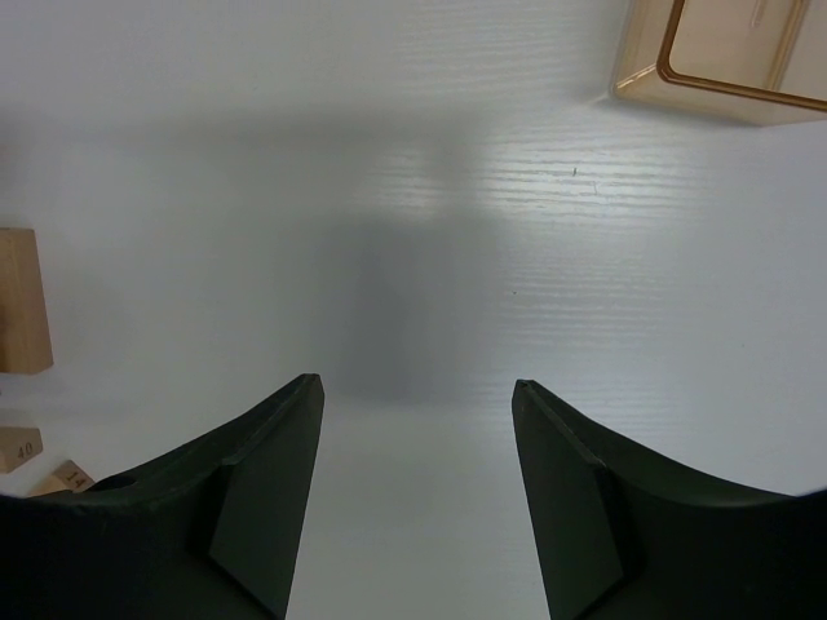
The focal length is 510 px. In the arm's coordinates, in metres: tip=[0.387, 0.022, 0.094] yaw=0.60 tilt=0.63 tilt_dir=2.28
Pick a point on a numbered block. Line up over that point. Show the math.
Numbered block: at (21, 444)
Where the gripper would land: (432, 310)
Offset right in the picture ≈ -0.225 m
Offset up in the picture ≈ -0.075 m
Picture right, in the arm's axes = (cos(yaw), sin(yaw)) = (cos(0.60), sin(0.60)) = (0.825, 0.565)
Picture up, in the arm's axes = (-sin(yaw), cos(yaw)) = (-0.565, 0.825)
Move = offset right × picture right + offset up × picture up = -0.225 × (0.825, 0.565) + (-0.075) × (-0.565, 0.825) = (-0.143, -0.189) m
New position = tip + move = (0.387, 0.022) + (-0.143, -0.189) = (0.244, -0.167) m
Length of the move = √((-0.143)² + (-0.189)²) = 0.237 m
Lined up before moving (within 0.02 m)? 0.237 ≥ 0.02, so no
